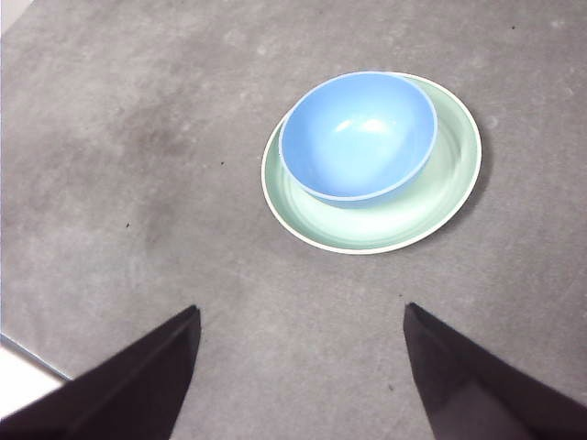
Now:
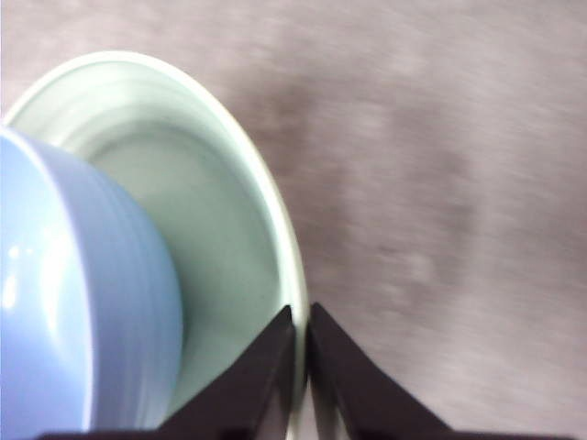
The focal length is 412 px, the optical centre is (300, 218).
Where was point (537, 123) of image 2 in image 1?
[536, 101]
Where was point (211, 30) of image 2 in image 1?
[356, 18]
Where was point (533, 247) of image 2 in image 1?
[522, 151]
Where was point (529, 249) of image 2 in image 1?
[520, 152]
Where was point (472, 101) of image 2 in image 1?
[506, 85]
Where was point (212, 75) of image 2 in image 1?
[352, 41]
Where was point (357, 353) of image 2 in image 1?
on the gripper
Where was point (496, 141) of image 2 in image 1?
[514, 104]
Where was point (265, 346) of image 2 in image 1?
on the gripper
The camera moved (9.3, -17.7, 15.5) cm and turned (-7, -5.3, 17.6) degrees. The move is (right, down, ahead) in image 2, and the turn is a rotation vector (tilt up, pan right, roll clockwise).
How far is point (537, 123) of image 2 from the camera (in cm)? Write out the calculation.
Same point in image 1: (536, 101)
Lens distortion: small
Without the rotation = (536, 101) rotated by (7, 5.3, -17.6) degrees = (543, -45)
Disparity in y = -45 - 123 = -168 px
Pixels from centre = -45 - 218 = -263 px
Depth = (focal length * move down - pixels from centre * move ahead) / disparity = (412 * (-17.7) - (-263) * 15.5) / (-168) = (-7292.4 - (-4076.5)) / (-168) = -3215.9 / (-168) = 19.1 cm
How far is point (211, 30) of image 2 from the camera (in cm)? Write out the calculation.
Same point in image 1: (356, 18)
Lens distortion: small
Without the rotation = (356, 18) rotated by (7, 5.3, -17.6) degrees = (323, -65)
Disparity in x = 323 - 211 = 112 px
Pixels from centre = 323 - 300 = 23 px
Depth = (focal length * move right - pixels from centre * move ahead) / disparity = (412 * 9.3 - 23 * 15.5) / 112 = (3831.6 - 356.5) / 112 = 3475.1 / 112 = 31.0 cm
